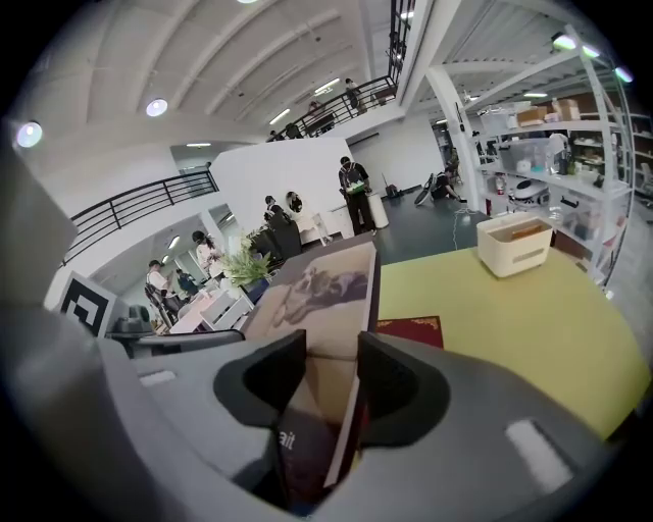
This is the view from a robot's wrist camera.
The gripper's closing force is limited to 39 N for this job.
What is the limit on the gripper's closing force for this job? The closing force is limited to 39 N.
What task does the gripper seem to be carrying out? It seems to be picking up or moving a book at a table.
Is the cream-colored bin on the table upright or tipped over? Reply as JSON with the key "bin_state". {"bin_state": "upright"}
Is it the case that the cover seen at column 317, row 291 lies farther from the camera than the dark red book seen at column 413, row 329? no
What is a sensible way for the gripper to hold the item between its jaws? Firmly but gently, without bending it
